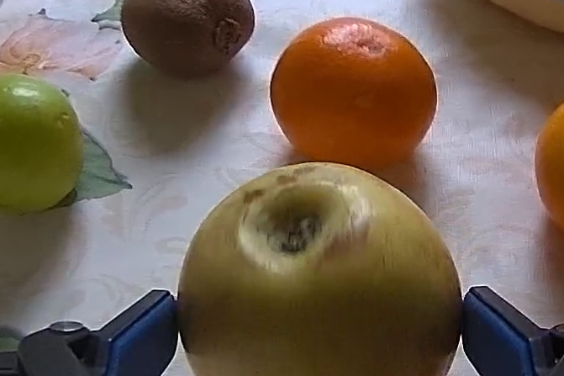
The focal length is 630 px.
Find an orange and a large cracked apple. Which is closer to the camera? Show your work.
Orange: at (354, 92), depth ≈ 20.2 cm
Large cracked apple: at (317, 282), depth ≈ 12.2 cm
Comparison: 12.2 < 20.2
Answer: large cracked apple
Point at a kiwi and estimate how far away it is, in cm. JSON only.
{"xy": [186, 19], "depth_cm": 24.2}
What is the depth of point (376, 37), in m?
0.21
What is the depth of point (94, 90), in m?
0.27
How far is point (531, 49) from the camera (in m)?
0.27
